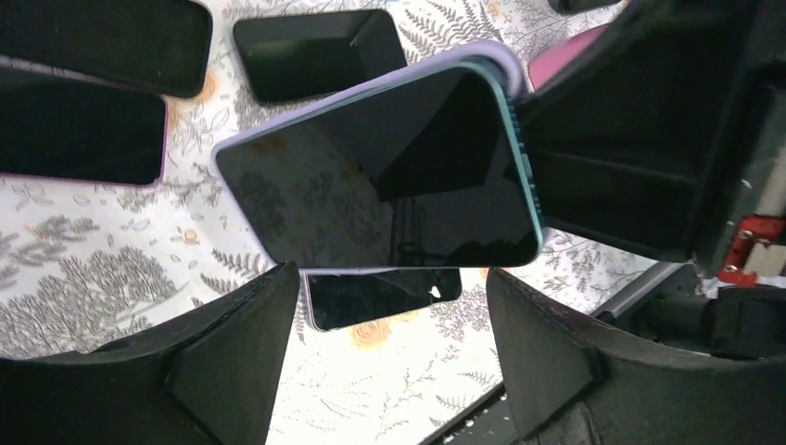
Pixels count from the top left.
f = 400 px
For the lilac case at 487,48 to get to the shiny black phone at 82,129, it must be dragged across the image to the left.
toward the shiny black phone at 82,129, the camera-relative depth direction for the lilac case at 487,48: farther
